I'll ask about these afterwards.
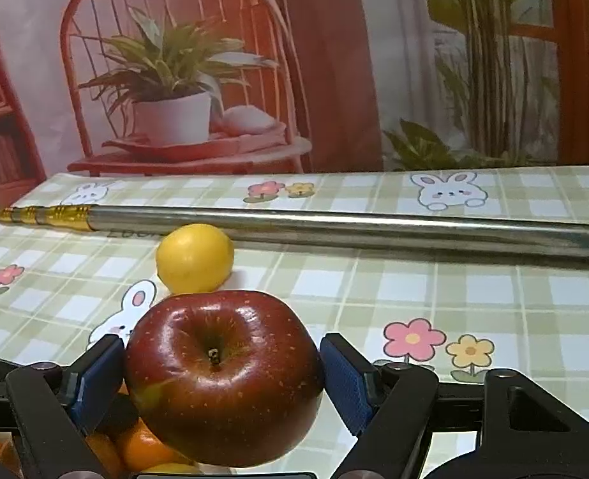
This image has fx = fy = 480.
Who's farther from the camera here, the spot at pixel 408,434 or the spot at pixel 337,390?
the spot at pixel 337,390
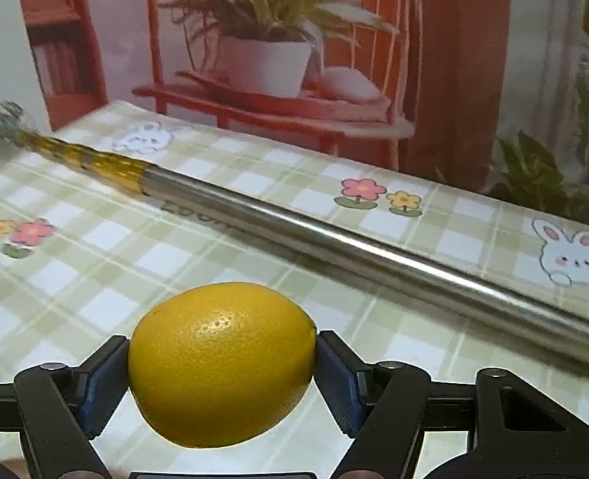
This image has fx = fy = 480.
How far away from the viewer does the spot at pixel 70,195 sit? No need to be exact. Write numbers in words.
forty-three centimetres
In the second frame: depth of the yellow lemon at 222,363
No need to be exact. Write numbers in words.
twelve centimetres
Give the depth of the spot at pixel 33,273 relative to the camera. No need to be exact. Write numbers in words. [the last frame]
thirty-four centimetres
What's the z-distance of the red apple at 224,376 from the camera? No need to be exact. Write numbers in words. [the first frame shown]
twelve centimetres
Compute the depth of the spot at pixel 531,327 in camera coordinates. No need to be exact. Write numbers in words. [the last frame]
twenty-seven centimetres
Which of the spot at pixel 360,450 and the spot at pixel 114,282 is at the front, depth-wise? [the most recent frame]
the spot at pixel 360,450
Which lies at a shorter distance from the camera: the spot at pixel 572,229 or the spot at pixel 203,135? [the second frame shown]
the spot at pixel 572,229
